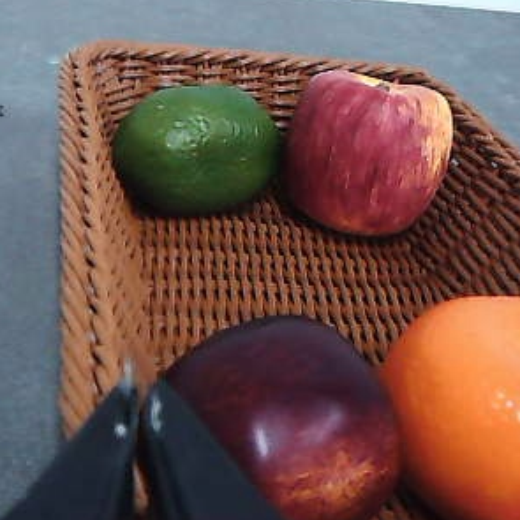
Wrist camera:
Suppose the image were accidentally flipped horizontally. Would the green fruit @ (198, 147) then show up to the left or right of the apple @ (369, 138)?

right

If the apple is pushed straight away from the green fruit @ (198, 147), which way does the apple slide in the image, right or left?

right

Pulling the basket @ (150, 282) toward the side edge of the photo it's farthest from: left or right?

right

